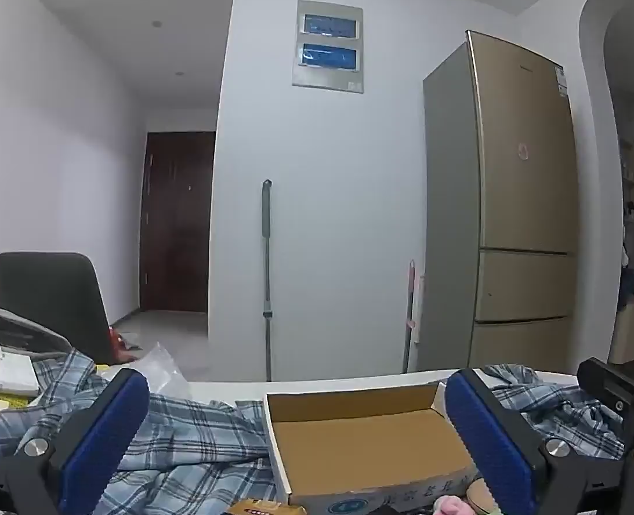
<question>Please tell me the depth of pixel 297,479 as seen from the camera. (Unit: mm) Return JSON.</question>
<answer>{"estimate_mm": 287}</answer>
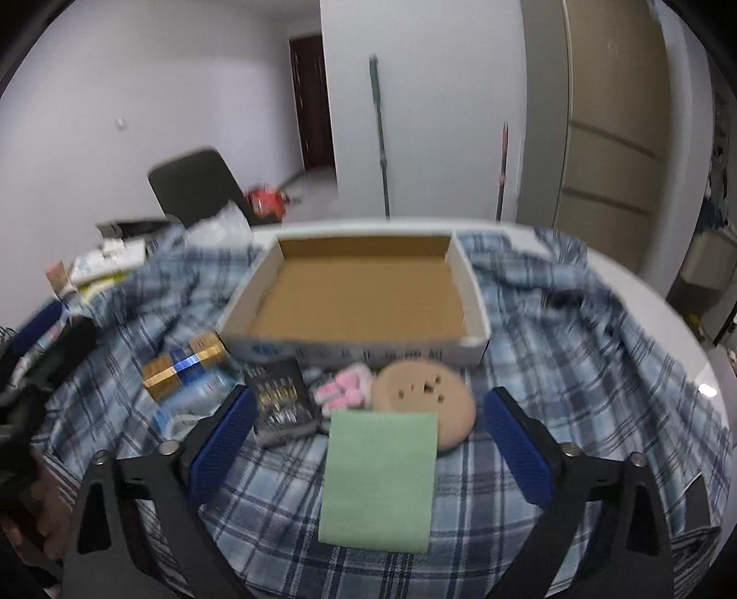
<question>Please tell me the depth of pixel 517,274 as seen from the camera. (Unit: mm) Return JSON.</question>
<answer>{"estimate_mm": 315}</answer>
